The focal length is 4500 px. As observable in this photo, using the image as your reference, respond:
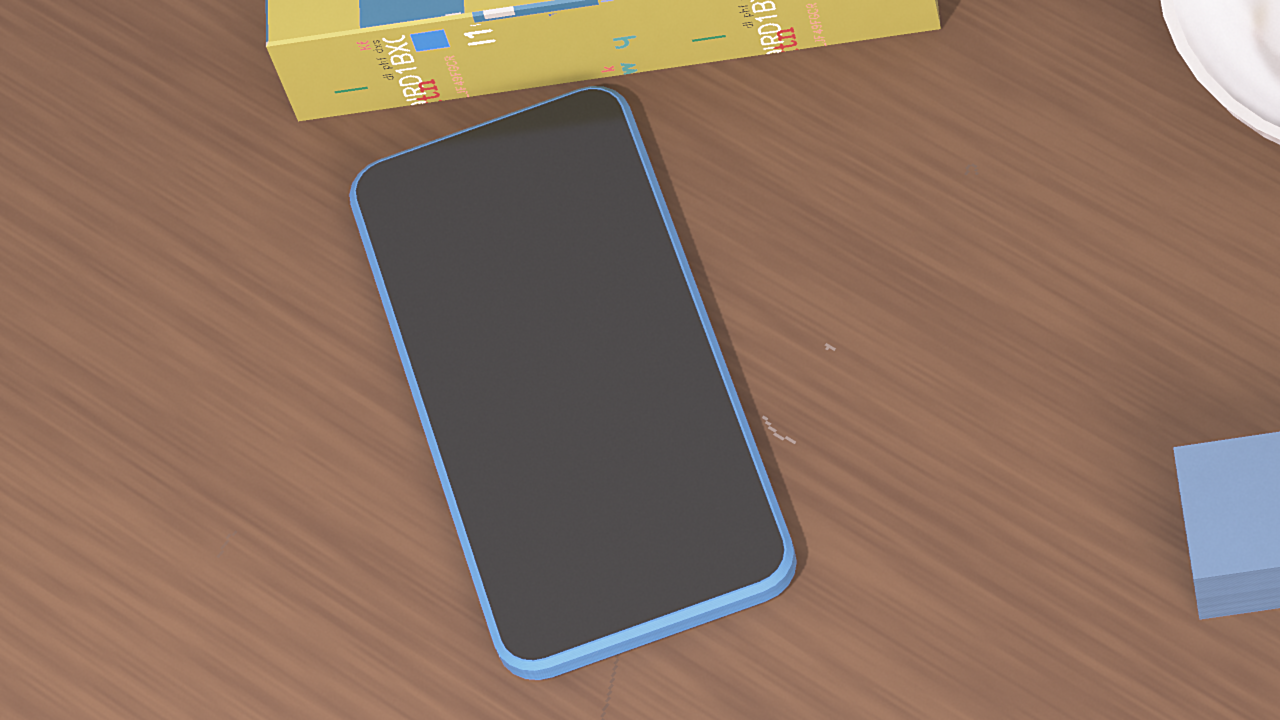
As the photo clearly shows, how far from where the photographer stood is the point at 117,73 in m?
1.185

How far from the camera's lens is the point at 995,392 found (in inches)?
42.96

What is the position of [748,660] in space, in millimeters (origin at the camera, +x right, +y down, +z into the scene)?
(26, 71, 1066)

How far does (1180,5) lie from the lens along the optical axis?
3.623ft

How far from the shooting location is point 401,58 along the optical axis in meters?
1.145

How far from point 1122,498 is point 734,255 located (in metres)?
0.121

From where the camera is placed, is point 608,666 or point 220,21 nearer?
point 608,666

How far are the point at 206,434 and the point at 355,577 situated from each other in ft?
0.194

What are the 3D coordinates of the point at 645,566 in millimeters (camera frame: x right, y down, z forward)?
(1, 49, 1074)

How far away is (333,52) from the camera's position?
1.141 meters

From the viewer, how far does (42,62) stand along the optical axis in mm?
1191

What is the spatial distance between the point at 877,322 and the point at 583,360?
73mm

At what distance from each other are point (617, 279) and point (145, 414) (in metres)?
0.124

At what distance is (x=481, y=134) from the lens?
1.145 meters

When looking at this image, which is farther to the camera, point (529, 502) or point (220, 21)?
point (220, 21)

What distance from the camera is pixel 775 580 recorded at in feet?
3.502

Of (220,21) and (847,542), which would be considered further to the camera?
(220,21)

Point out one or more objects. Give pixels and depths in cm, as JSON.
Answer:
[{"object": "phone", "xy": [570, 384], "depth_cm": 110.3}]
